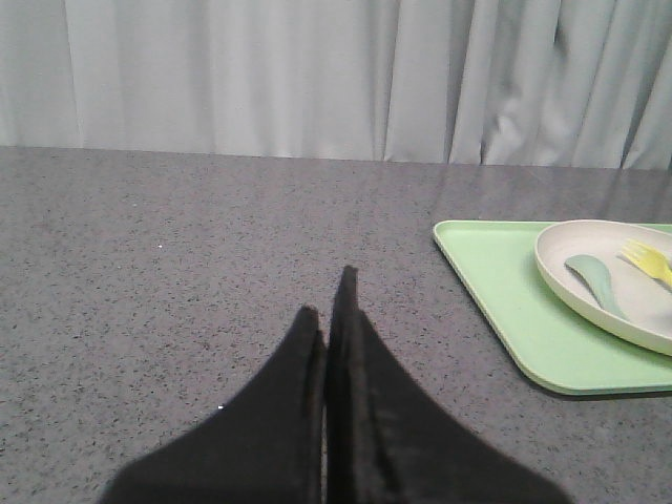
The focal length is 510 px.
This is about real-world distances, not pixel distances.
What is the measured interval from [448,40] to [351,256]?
0.399m

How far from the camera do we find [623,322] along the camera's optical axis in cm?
41.8

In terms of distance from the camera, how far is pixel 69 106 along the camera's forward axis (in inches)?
28.00

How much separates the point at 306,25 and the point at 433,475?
0.727m

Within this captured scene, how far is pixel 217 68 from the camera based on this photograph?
0.724 metres

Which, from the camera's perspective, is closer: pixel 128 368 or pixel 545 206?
pixel 128 368

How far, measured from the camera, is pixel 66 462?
294mm

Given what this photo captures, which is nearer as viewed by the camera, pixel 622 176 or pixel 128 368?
pixel 128 368

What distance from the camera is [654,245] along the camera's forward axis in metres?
0.584

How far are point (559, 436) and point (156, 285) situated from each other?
0.338m

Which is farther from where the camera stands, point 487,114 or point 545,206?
point 487,114

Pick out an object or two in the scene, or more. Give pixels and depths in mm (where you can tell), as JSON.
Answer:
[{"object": "tray", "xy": [494, 295], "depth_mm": 488}, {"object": "plate", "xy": [620, 310]}]

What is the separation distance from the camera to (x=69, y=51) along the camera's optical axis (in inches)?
26.76

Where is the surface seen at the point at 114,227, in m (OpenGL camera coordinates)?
(-0.234, 0.001, -0.545)

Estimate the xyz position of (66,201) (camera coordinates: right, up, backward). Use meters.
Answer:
(-0.307, 0.031, -0.590)

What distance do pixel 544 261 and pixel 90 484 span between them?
42.9 cm

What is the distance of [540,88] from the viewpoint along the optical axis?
80.9cm

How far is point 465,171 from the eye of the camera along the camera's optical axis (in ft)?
2.650
